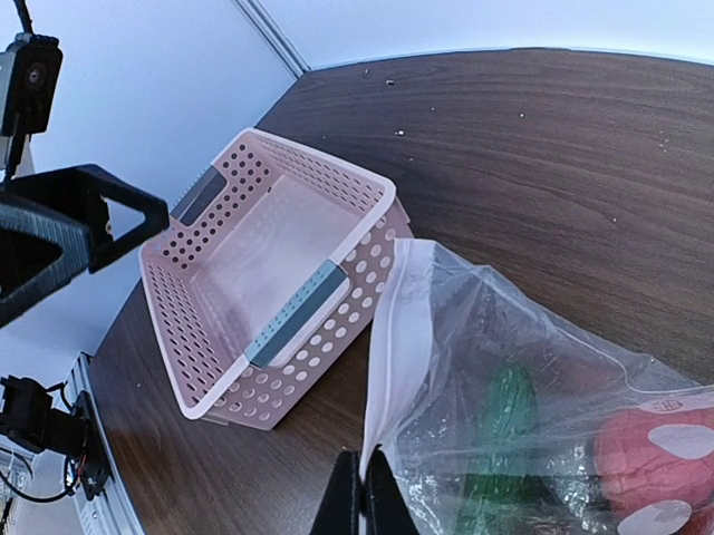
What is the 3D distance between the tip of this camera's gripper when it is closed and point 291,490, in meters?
0.198

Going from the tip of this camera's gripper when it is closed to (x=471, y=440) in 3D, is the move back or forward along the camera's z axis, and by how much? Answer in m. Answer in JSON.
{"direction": "forward", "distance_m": 0.100}

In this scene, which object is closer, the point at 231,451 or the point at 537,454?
the point at 537,454

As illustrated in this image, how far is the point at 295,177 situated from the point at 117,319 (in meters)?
0.402

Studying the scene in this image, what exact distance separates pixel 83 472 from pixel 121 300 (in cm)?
32.5

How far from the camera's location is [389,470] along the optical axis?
78mm

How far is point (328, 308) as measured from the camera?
0.809 ft

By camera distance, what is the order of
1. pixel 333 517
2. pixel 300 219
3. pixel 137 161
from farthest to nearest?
pixel 137 161 > pixel 300 219 > pixel 333 517

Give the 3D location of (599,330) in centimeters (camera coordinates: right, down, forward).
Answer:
(14.8, 4.1, 20.1)

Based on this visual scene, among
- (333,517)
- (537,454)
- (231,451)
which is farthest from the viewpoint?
(231,451)

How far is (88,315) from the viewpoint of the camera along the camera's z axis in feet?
1.845

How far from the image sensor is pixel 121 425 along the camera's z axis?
1.288 ft

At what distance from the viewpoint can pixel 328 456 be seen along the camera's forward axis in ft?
0.814

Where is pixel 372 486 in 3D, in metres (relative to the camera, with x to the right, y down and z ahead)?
(0.002, 0.048, 0.072)

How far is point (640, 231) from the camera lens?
0.707ft

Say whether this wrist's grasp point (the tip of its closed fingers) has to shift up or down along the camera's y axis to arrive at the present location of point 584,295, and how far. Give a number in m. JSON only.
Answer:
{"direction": "up", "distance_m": 0.034}

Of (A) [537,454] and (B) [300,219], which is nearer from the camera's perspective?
(A) [537,454]

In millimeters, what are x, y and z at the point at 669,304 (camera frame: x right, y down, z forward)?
(193, 25, 182)

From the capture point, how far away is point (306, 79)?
665 mm

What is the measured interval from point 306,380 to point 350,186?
0.154m

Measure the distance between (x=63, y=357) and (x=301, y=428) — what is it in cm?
58.3

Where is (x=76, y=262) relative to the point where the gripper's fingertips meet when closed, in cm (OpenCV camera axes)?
(-11.7, -5.6, 3.1)

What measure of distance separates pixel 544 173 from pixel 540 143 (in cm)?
3.9

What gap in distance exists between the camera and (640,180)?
23.3 cm

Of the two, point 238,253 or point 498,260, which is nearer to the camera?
point 498,260

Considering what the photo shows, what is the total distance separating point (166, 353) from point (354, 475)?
0.790 ft

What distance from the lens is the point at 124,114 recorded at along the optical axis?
1.721 feet
